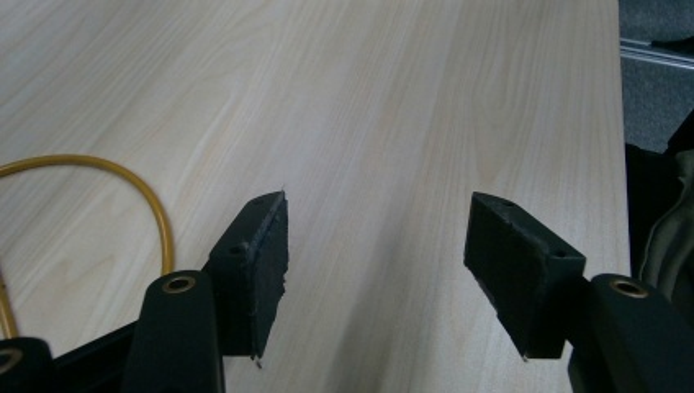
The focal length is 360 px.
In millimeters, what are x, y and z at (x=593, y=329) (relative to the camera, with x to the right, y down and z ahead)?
(44, 24, 63)

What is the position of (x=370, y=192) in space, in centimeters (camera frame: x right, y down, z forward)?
(1.2, -0.2, 18.7)

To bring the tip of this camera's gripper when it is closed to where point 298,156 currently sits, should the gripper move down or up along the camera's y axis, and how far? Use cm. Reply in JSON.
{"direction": "up", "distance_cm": 3.0}

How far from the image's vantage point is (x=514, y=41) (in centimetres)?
23.8

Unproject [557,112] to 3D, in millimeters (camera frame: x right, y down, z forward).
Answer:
(124, -50, 209)

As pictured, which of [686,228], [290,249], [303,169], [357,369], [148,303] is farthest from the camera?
[686,228]

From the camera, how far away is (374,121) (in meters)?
0.21

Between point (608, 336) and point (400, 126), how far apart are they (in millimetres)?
162

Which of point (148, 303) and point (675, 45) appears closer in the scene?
point (148, 303)

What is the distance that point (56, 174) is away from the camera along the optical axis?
198mm

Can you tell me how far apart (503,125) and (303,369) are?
0.549ft

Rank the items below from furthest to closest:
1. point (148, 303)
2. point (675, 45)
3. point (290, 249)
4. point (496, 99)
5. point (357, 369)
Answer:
point (675, 45)
point (496, 99)
point (290, 249)
point (357, 369)
point (148, 303)

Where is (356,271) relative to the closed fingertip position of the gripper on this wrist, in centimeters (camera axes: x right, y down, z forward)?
(-0.5, 2.7, 5.4)

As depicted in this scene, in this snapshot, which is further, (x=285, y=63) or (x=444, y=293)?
(x=285, y=63)

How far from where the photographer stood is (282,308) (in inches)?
6.31

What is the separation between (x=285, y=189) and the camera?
0.621ft

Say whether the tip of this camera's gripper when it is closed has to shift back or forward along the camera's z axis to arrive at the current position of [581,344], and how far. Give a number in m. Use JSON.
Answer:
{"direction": "back", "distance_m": 0.047}

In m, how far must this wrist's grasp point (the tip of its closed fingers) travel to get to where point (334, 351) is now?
0.07

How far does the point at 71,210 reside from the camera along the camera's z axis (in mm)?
187

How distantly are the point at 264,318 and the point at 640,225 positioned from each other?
0.35 metres

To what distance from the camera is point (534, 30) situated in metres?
0.24

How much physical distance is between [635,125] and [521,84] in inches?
44.13

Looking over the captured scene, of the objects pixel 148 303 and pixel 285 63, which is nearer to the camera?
pixel 148 303

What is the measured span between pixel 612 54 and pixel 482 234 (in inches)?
8.65

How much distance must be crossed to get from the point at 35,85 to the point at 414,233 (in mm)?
262

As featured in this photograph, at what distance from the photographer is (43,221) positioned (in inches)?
7.26

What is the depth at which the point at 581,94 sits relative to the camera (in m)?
0.21
